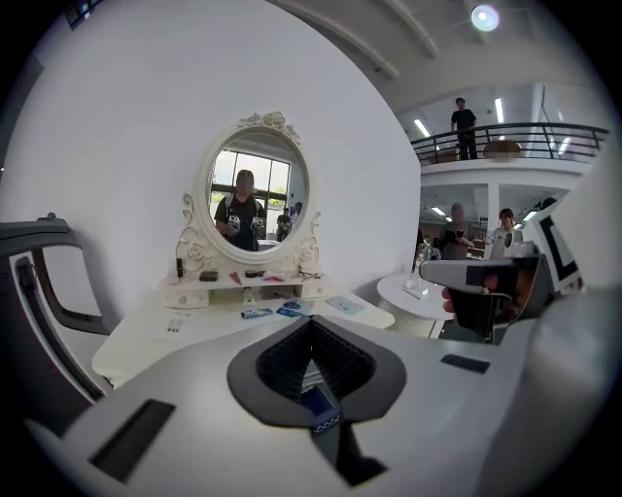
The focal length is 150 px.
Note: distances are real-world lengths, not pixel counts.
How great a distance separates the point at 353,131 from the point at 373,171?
307mm

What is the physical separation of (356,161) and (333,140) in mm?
201

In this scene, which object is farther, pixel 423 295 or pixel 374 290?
pixel 374 290

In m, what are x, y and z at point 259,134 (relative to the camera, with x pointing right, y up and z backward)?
(-0.229, 0.508, -0.545)

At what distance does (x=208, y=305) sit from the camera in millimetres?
449

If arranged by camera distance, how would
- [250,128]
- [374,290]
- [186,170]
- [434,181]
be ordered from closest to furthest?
1. [186,170]
2. [250,128]
3. [374,290]
4. [434,181]

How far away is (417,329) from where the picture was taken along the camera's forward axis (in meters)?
0.622

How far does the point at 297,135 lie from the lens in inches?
24.15

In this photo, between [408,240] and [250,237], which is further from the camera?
[408,240]

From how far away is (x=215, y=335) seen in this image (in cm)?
33.3

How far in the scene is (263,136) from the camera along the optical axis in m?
0.557

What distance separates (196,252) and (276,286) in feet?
1.208

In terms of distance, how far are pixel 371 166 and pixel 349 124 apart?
0.321 m

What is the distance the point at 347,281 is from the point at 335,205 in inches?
19.79

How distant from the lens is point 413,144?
3.011 metres

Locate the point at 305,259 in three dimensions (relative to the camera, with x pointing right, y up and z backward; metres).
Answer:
(-0.022, -0.066, -0.739)

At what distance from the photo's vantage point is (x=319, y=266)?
0.787 metres

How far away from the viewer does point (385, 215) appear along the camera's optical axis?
1068mm

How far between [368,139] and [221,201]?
3.392 ft

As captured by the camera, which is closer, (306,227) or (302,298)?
(302,298)

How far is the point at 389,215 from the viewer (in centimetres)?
109.9

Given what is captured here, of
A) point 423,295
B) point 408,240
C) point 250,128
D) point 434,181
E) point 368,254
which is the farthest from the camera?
point 434,181

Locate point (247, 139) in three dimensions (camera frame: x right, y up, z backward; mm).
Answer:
(-274, 472, -527)
